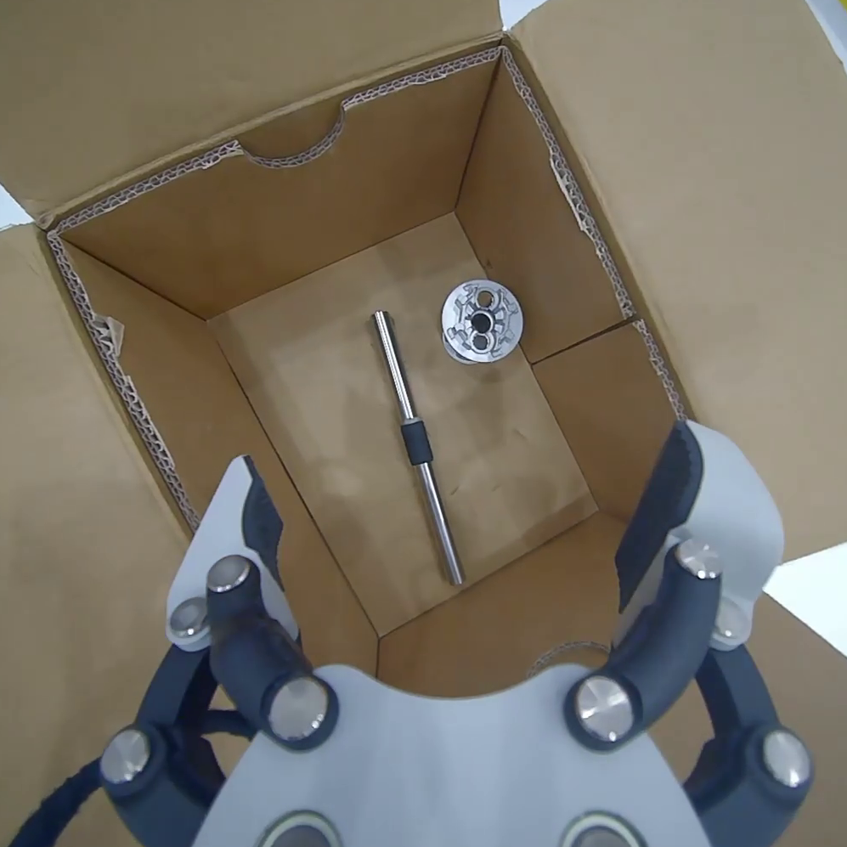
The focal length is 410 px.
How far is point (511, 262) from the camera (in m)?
0.299
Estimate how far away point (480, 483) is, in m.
0.346
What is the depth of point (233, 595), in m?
0.075
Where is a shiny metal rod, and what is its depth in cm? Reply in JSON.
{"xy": [384, 324], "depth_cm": 32.2}
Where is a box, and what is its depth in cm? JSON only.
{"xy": [244, 159], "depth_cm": 18.2}
